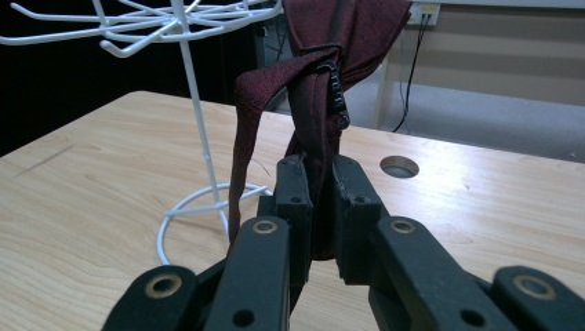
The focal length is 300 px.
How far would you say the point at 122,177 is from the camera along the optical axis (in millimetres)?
393

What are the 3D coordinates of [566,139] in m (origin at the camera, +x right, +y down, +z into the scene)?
(1.451, -0.133, 1.575)

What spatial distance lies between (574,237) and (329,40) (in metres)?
0.34

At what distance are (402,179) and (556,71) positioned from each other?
1.30 metres

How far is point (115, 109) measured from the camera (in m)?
0.56

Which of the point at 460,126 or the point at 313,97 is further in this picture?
the point at 460,126

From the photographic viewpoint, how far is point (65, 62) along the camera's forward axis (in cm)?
101.1

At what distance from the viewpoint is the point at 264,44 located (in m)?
1.57

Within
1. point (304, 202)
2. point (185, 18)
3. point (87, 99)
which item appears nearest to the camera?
point (304, 202)

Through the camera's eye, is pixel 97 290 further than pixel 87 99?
No

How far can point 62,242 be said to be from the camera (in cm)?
31.0

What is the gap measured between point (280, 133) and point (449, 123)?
1600mm

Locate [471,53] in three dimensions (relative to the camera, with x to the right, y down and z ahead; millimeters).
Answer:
(759, -475, 1261)

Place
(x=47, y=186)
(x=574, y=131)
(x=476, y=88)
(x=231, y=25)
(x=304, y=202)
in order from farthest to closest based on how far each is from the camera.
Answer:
1. (x=574, y=131)
2. (x=476, y=88)
3. (x=47, y=186)
4. (x=231, y=25)
5. (x=304, y=202)

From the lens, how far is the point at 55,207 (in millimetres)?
352

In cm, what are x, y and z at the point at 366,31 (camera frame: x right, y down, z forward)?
(2.7, -4.8, 10.8)

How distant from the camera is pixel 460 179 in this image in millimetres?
368

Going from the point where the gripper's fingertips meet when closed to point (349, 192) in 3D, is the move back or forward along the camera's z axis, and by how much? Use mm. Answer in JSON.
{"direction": "back", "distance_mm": 32}

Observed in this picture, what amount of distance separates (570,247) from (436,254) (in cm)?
33.0

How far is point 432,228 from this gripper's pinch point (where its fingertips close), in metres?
0.25

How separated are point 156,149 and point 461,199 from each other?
0.41 meters

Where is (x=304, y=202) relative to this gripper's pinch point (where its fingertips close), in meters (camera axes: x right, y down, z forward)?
(-0.006, 0.003, -0.035)

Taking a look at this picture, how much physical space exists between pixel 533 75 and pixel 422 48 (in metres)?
0.45

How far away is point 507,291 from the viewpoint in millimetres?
54

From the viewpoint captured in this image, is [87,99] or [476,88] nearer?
[87,99]

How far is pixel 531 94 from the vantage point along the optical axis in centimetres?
127.7

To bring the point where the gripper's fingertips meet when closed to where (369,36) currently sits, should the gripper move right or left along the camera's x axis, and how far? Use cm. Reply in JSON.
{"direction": "right", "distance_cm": 1.9}
